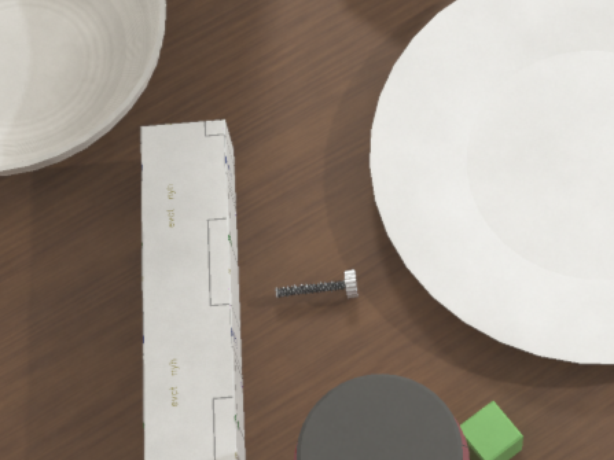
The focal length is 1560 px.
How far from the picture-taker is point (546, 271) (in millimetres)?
812

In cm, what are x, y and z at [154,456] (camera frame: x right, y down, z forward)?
(-7.3, 10.9, 75.5)

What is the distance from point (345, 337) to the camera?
0.81 m

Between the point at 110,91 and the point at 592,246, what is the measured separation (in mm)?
279

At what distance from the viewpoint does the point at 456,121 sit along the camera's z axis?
851mm

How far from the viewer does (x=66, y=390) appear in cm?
81.2

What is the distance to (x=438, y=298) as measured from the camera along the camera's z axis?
797mm

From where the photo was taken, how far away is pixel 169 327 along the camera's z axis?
0.78 m

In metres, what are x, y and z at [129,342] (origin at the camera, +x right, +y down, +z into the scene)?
(-0.092, 0.059, 0.820)

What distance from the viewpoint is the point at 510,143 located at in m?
0.85

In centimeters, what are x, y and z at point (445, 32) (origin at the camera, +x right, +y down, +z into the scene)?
(7.7, -11.0, 86.7)

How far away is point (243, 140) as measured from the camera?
34.08 inches

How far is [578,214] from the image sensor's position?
824 millimetres
